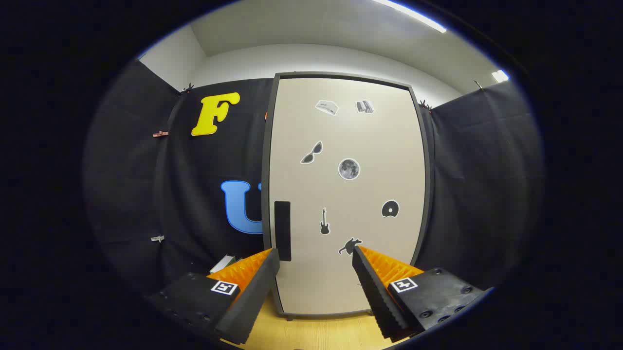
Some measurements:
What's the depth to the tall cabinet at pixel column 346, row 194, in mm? 310mm.
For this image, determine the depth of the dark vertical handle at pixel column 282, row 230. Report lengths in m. 0.309m.
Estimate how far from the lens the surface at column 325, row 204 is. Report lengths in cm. 31.0cm.
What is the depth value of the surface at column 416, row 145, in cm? 30.2cm.
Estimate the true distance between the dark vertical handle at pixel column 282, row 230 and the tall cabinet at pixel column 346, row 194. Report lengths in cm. 15.5cm.
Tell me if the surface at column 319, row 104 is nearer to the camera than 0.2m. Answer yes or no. No.
